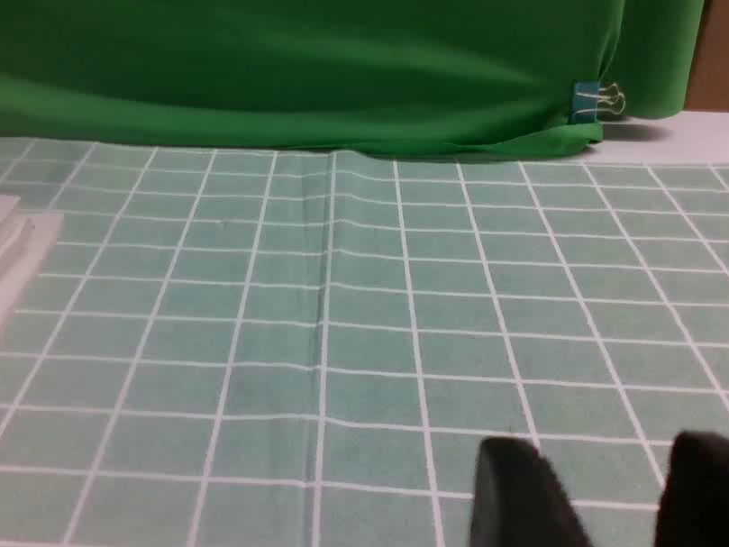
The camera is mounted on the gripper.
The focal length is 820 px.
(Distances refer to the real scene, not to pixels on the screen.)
1. Let me check the distance from the spot at [355, 49] to the spot at [716, 332].
Just about 31.1 cm.
2. Let me check the distance from the spot at [77, 162] to the spot at [218, 232].
Just about 13.9 cm.
3. Let me check the distance from the spot at [49, 491] to the spot at [150, 124].
Just about 35.5 cm.
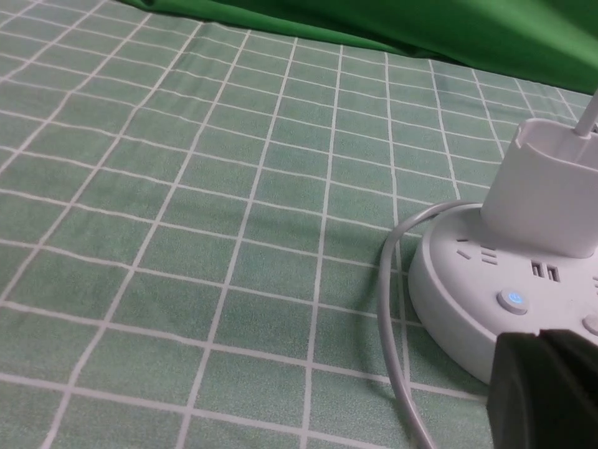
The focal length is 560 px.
4. Let me check the distance from the spot at [138, 84] to the spot at [271, 186].
Just about 16.2 cm.
5. Let me check the distance from the spot at [493, 20] to the spot at [45, 213].
Just about 46.5 cm.
6. Let me check the distance from the spot at [466, 365] to the spot at [190, 90].
Just about 31.4 cm.
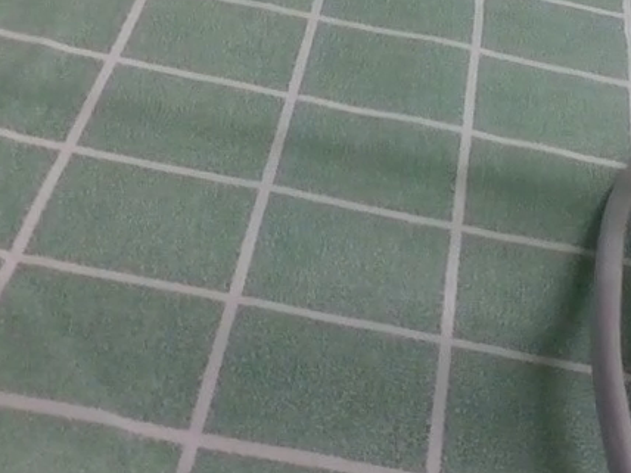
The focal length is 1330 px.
7. Let me check the distance from the spot at [602, 123] to the spot at [578, 319].
Just about 8.1 cm.
8. Let me check the distance from the spot at [484, 279] to the spot at [171, 103].
Just about 9.8 cm.
9. Let me check the distance from the spot at [364, 137] to the spot at [409, 251].
Just about 4.4 cm.
